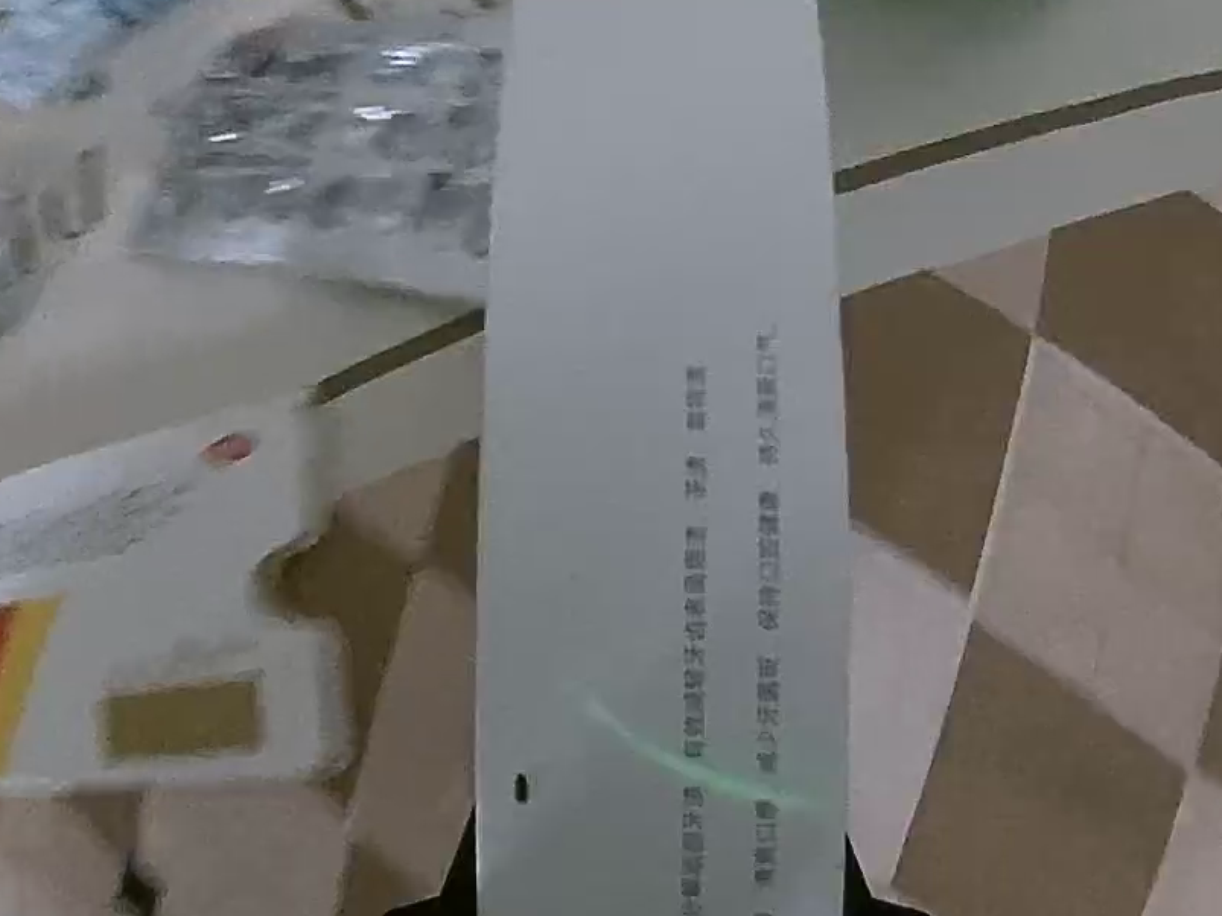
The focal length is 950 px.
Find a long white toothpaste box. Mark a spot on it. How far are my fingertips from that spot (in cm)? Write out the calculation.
Where the fingertips would meet: at (672, 842), depth ≈ 12.9 cm
Long white toothpaste box: at (662, 419), depth ≈ 9.0 cm
Forward = object depth - fingertip depth = 9.0 - 12.9 = -3.9 cm
Right of the fingertips ≈ -0.1 cm
Down from the fingertips ≈ -5.2 cm
Distance = √(forward² + right² + down²) = √((-3.9)² + (-0.1)² + (-5.2)²) = 6.5 cm
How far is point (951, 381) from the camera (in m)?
0.162
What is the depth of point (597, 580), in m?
0.089
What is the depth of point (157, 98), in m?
0.198
